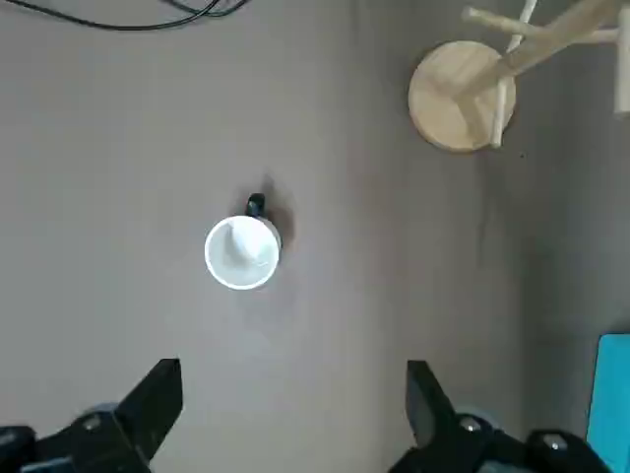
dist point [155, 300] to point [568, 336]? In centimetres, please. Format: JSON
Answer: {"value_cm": 64.8}
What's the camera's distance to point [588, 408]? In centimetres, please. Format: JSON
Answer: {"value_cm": 61.2}
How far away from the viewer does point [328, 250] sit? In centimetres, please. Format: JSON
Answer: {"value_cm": 57.7}
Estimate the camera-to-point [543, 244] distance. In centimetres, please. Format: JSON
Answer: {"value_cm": 57.5}
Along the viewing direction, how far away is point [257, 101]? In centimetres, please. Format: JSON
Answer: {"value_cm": 54.8}
